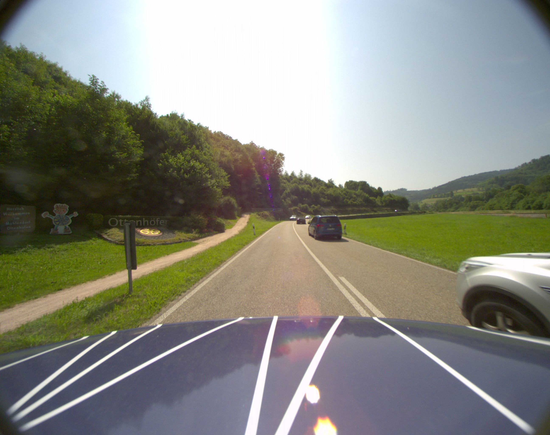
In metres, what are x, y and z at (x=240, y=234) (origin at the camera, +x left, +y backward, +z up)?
(3.45, -18.82, -1.41)

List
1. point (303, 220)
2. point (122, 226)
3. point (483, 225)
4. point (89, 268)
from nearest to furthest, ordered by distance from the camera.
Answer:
point (89, 268) < point (122, 226) < point (483, 225) < point (303, 220)

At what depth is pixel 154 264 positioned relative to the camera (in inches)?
313

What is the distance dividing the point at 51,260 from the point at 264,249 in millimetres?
8985

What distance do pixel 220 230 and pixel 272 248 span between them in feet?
36.4

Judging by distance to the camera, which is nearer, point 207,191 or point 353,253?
point 353,253

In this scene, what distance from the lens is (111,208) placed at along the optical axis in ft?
59.9

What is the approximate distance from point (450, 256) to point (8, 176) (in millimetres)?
22876

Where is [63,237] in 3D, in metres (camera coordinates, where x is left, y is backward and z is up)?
(12.14, -11.01, -1.04)

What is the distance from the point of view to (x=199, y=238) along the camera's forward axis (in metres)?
15.7

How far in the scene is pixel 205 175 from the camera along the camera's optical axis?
854 inches

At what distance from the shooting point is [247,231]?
21362 mm

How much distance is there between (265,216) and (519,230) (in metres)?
41.3

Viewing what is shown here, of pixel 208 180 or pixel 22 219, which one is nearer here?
pixel 22 219

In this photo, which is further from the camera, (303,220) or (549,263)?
(303,220)

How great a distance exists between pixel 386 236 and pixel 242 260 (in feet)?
52.0

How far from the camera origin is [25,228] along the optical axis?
10.2 metres

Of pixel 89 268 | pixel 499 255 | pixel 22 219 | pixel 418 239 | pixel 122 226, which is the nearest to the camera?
pixel 89 268

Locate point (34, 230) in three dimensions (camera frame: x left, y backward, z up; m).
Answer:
(13.06, -10.46, -0.58)

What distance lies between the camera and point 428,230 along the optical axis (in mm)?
23286

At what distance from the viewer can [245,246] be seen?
11329mm

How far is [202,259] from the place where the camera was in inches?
320

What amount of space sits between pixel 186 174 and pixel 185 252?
41.3ft
